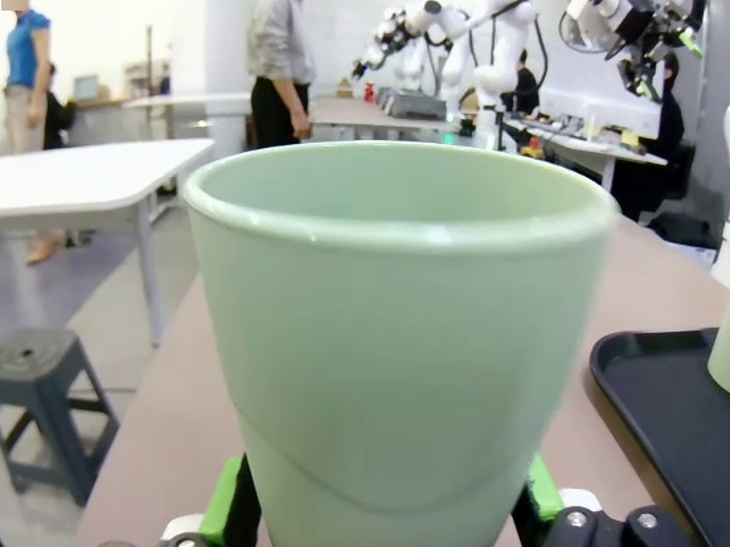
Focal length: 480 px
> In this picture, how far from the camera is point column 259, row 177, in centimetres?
About 10.6 centimetres from the camera.
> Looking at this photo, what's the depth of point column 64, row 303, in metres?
2.105 metres, roughly.
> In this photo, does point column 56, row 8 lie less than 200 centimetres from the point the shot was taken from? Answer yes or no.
No
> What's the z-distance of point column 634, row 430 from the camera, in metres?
I'd estimate 0.233 metres.
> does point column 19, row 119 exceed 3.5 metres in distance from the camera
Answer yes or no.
No
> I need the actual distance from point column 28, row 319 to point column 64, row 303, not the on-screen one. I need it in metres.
Estimated: 0.214 metres.
